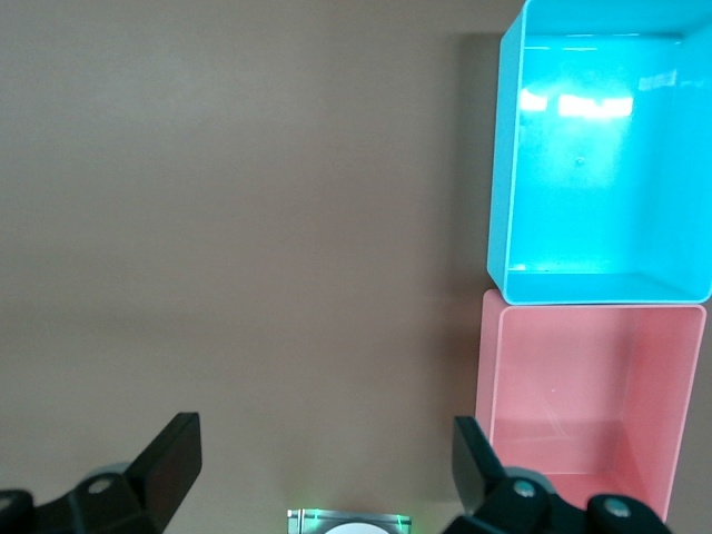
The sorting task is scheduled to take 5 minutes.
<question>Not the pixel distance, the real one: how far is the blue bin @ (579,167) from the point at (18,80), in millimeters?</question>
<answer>Around 716 mm.</answer>
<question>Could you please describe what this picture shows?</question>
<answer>A blue bin and a pink bin sit side by side on a plain greyish-brown surface, with two black gripper fingers and part of a clear, shiny object at the bottom edge.</answer>
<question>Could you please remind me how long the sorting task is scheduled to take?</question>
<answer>It is scheduled to take 5 minutes.</answer>
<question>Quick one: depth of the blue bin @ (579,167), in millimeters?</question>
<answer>Around 556 mm.</answer>
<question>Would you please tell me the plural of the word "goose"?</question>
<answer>Geese</answer>
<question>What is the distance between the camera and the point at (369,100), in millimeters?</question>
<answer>Around 535 mm.</answer>
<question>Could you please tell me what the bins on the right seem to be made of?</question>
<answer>Shiny plastic</answer>
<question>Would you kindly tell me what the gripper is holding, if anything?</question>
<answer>The gripper doesn't appear to be holding anything.</answer>
